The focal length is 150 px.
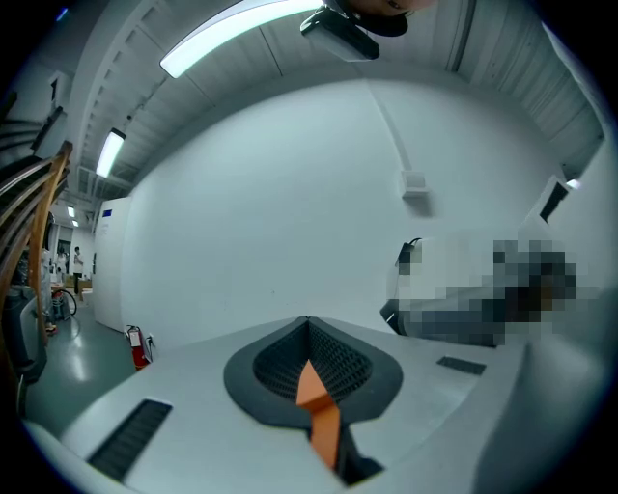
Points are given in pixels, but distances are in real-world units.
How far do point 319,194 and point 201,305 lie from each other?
0.768 m

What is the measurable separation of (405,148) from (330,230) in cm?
46.4

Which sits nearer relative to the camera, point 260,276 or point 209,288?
point 260,276

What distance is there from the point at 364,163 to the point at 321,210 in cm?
25.5

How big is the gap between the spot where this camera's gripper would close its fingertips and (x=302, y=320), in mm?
16

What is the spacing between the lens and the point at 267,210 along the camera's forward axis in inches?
22.58

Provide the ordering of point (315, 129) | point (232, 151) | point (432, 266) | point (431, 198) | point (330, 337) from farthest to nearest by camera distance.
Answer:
1. point (232, 151)
2. point (315, 129)
3. point (431, 198)
4. point (432, 266)
5. point (330, 337)

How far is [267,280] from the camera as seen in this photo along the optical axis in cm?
53.3

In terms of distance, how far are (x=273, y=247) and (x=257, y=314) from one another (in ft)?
0.893

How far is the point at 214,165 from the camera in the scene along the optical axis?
2.379ft

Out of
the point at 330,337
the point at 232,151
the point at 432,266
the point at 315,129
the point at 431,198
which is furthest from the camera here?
the point at 232,151

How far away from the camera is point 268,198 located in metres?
0.581

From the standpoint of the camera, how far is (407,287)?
0.275m

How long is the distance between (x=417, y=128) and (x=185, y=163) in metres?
1.503

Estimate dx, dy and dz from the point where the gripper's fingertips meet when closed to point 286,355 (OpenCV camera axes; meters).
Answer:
(-0.022, 0.014, -0.034)

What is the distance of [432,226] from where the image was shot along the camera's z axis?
0.408 m

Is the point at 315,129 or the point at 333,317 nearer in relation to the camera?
the point at 333,317

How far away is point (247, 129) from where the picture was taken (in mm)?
701

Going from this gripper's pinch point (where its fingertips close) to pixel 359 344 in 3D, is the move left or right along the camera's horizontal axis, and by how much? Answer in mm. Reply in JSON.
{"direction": "right", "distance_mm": 18}

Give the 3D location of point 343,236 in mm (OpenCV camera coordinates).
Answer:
(116, -31, 483)

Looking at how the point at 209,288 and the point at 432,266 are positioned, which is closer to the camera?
the point at 432,266

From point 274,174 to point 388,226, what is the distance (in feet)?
1.657

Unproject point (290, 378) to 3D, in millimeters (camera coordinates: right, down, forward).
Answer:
(-12, 88, 76)

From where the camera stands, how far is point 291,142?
0.598m

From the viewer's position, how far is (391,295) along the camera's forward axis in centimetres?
41.7

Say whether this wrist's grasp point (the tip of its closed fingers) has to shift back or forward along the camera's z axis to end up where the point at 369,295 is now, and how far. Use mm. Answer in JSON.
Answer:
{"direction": "forward", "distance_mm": 326}

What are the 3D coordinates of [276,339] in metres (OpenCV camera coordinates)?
(-0.018, 0.052, 0.072)
